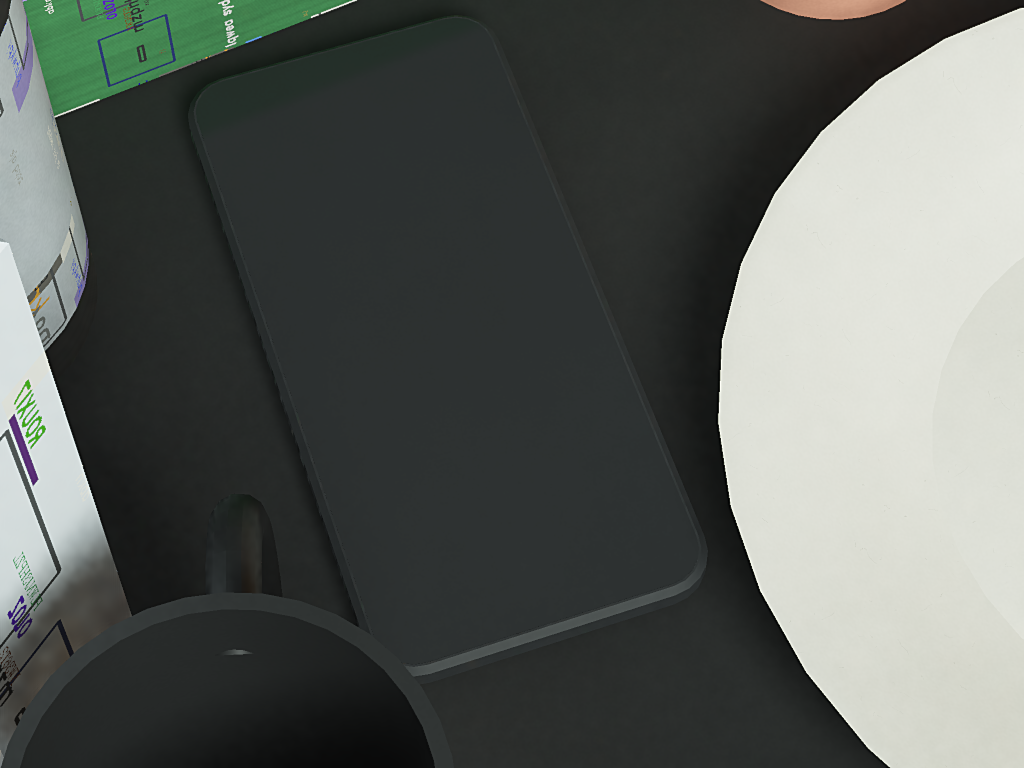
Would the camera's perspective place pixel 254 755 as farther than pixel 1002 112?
No

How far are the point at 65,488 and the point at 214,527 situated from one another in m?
0.028

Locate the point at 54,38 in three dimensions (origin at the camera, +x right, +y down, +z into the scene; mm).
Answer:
(-102, -77, 575)

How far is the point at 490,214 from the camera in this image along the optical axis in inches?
22.83

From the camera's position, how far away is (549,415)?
55.7 centimetres

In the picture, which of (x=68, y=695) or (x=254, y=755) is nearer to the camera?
(x=68, y=695)

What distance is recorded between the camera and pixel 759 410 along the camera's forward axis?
0.544 meters

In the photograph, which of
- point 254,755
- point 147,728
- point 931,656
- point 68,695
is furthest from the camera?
point 931,656

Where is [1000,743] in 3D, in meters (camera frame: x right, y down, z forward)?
(0.098, 0.072, 0.517)

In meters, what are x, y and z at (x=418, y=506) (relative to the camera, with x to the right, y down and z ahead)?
(-0.020, 0.026, 0.546)

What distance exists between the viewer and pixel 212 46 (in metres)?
0.605

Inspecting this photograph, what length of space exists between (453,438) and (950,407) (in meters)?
0.109

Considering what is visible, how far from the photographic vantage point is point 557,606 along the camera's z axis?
0.536m

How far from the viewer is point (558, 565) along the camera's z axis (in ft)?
1.773

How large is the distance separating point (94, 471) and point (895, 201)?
187 mm

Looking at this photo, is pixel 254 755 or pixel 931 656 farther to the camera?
pixel 931 656

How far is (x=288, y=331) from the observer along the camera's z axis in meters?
0.566

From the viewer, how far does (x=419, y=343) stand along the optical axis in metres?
0.565

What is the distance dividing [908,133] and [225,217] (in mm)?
155

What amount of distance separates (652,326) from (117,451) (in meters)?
0.122

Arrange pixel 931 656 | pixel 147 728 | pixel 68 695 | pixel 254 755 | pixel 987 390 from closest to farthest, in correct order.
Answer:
pixel 68 695 < pixel 147 728 < pixel 254 755 < pixel 931 656 < pixel 987 390

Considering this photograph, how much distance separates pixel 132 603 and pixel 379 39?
0.485ft

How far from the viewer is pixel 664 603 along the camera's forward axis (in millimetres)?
541
